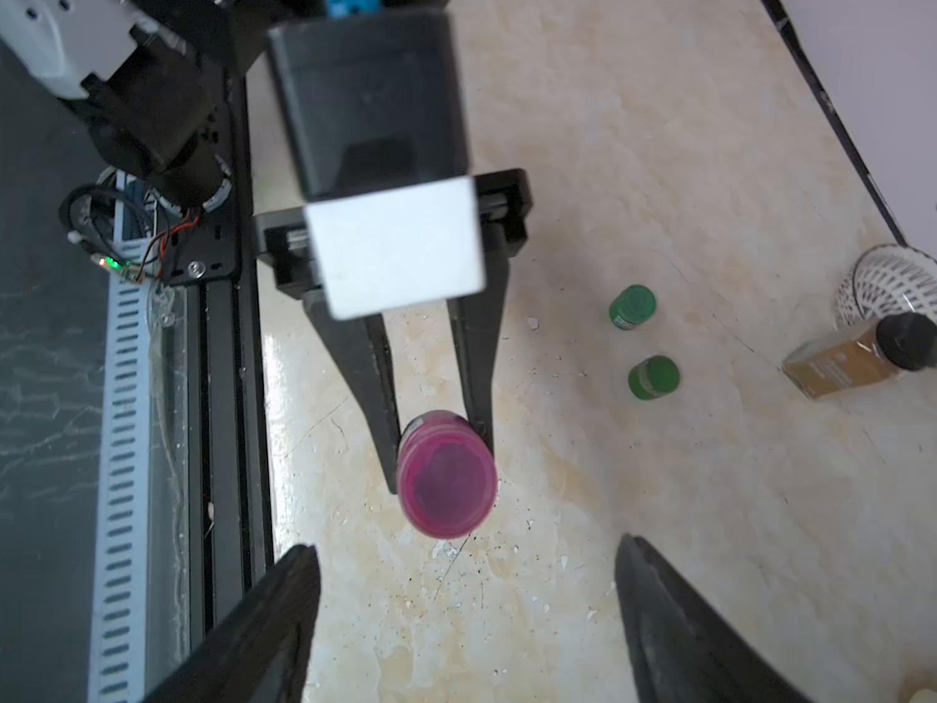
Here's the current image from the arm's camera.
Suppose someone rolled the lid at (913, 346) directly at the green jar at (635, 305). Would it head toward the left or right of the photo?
left
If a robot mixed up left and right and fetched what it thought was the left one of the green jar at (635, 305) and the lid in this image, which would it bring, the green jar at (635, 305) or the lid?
the lid
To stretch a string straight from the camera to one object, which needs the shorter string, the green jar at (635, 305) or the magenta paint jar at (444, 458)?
the magenta paint jar
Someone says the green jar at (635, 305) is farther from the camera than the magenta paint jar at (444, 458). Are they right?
yes
